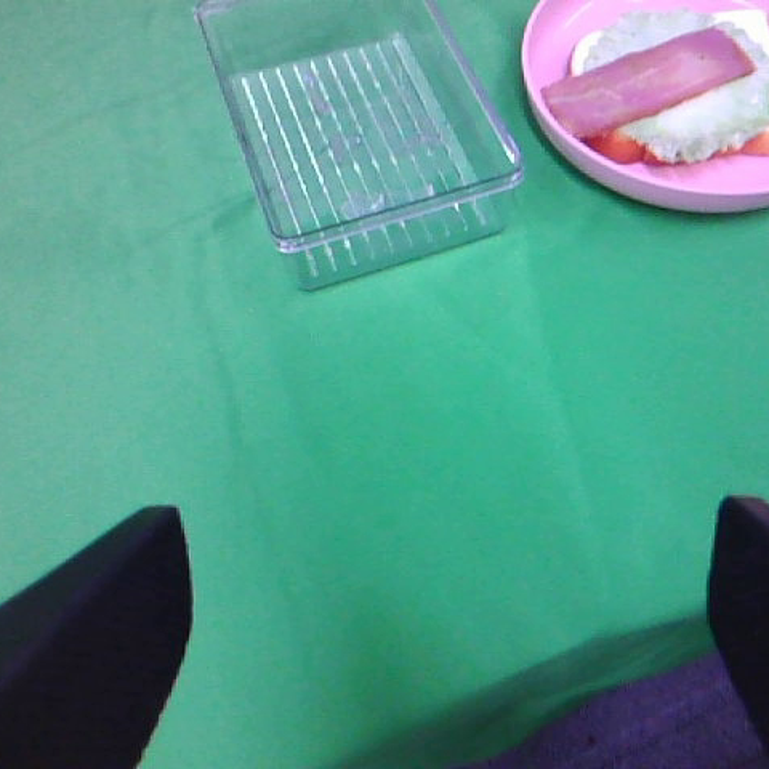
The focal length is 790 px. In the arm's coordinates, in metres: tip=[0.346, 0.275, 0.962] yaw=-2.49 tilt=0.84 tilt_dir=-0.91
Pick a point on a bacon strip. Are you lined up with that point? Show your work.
Bacon strip: at (640, 84)
Going straight down, the gripper lands at: (436, 685)
Offset right in the image: about 0.115 m
Offset up in the image: about 0.320 m
Image right, in the arm's axes = (cos(yaw), sin(yaw)) = (cos(-2.49), sin(-2.49)) = (-0.795, -0.606)
Image up, in the arm's axes = (-sin(yaw), cos(yaw)) = (0.606, -0.795)
Move = offset right * image right + offset up * image up = 0.115 * (-0.795, -0.606) + 0.320 * (0.606, -0.795) = (0.102, -0.324) m
New position = tip + move = (0.346, 0.275) + (0.102, -0.324) = (0.448, -0.049) m
Distance to move = sqrt(0.102^2 + (-0.324)^2) = 0.340 m
Lined up (within 0.02 m)? 0.340 >= 0.02, so no
